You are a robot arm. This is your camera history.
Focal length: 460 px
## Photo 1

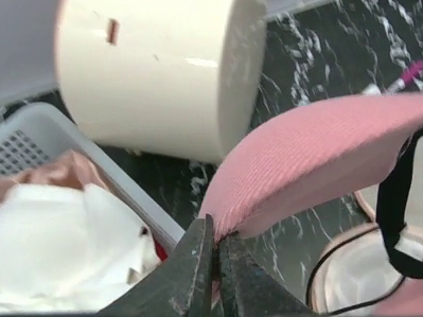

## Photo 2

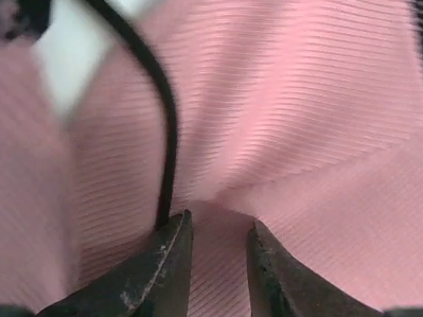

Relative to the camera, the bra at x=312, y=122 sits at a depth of 13.9 cm.
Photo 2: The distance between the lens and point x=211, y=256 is 14.2 cm.
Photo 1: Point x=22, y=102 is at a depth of 73.2 cm.
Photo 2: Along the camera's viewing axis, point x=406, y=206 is 15.5 cm out.
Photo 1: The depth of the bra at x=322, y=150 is 13.7 cm.
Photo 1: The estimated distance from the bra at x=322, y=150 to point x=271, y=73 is 54.9 cm.
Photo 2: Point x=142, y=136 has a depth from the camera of 12.5 cm.
